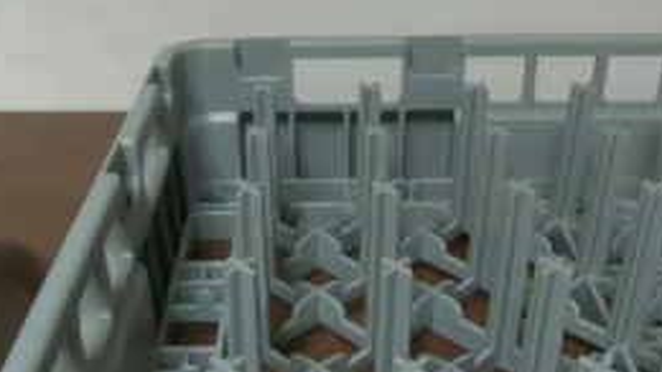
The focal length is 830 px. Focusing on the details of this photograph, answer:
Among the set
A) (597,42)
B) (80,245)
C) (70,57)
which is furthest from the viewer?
(70,57)

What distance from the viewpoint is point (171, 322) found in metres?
0.393

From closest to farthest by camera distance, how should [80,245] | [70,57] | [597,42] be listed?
[80,245], [597,42], [70,57]

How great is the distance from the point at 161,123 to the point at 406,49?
5.64 inches

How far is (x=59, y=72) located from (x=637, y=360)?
0.451 metres

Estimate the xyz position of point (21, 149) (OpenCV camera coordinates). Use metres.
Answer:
(-0.215, -0.025, 0.567)

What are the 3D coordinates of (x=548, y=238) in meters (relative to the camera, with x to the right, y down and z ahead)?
(0.115, 0.028, 0.440)

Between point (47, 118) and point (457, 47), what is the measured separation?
322 millimetres

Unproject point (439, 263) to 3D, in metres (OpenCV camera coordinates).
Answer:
(0.056, 0.041, 0.434)

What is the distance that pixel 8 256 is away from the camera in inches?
17.37

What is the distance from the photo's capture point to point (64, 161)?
550mm

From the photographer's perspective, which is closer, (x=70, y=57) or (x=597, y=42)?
(x=597, y=42)

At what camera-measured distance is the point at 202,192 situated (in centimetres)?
47.7

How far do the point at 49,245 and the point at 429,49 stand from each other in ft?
0.780

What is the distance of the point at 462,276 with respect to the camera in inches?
16.82

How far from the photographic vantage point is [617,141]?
0.391 metres

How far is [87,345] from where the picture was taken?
0.895ft

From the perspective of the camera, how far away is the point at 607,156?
0.393m

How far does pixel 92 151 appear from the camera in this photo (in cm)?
56.6

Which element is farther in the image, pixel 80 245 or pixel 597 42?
pixel 597 42

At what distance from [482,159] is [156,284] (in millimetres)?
200

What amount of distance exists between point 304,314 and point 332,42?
155 millimetres
